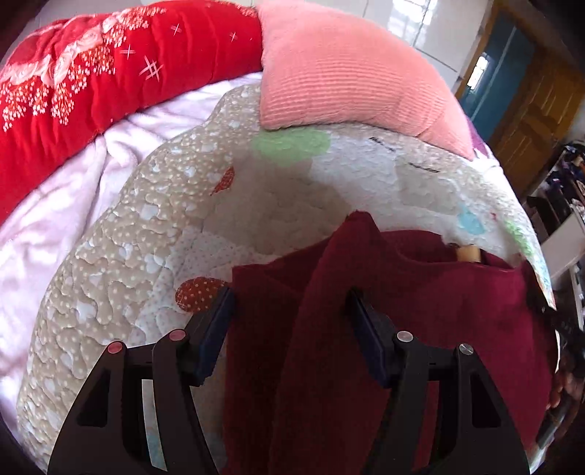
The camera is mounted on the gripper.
<question>What's the range from the camera to the spot at pixel (345,60)?</question>
<answer>approximately 19.9 centimetres</answer>
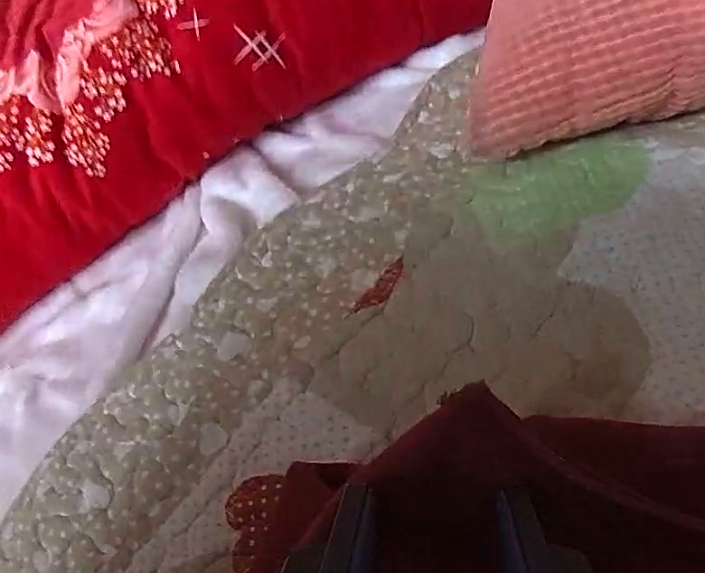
<question>What's the range from the camera to the spot at pixel (283,101)?</question>
<answer>approximately 39.3 centimetres</answer>
